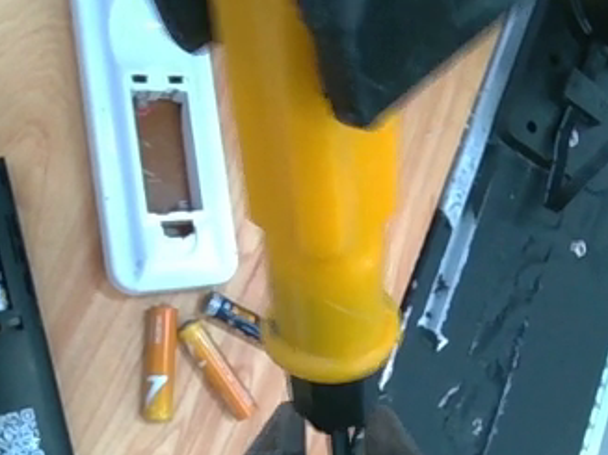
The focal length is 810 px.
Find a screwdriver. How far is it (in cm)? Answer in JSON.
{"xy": [317, 162], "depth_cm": 8.0}
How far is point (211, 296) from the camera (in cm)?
31.5
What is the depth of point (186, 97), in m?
0.301
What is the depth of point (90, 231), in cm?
30.0
